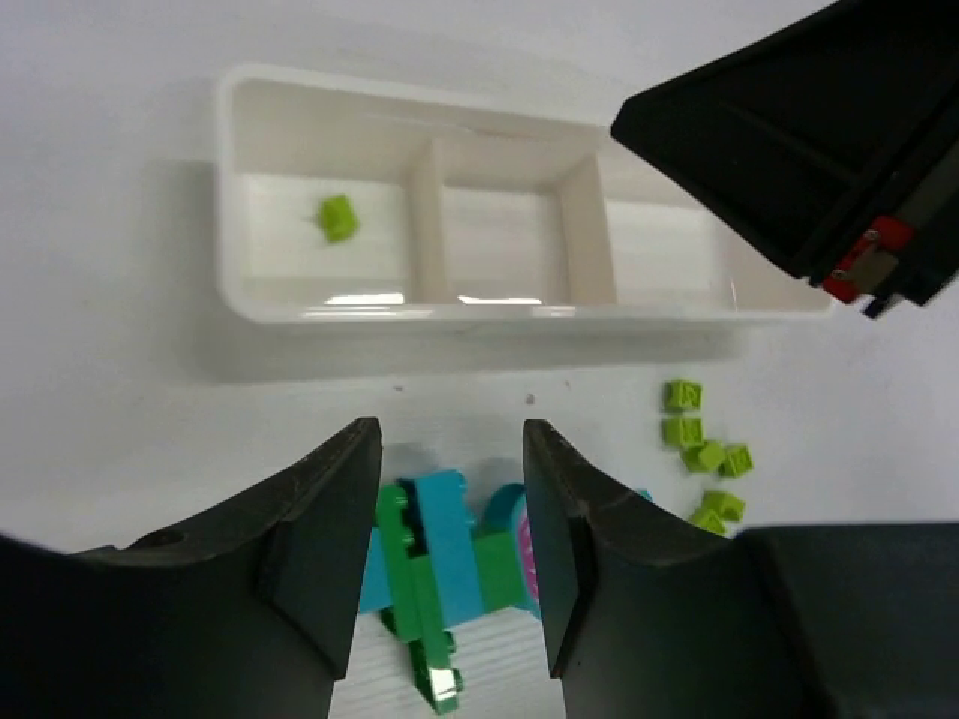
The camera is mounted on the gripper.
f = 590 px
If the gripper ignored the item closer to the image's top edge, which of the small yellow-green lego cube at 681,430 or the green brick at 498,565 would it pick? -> the green brick
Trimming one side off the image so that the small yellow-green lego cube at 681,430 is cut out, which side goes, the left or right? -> right
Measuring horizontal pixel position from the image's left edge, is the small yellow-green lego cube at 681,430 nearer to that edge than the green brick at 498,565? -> no
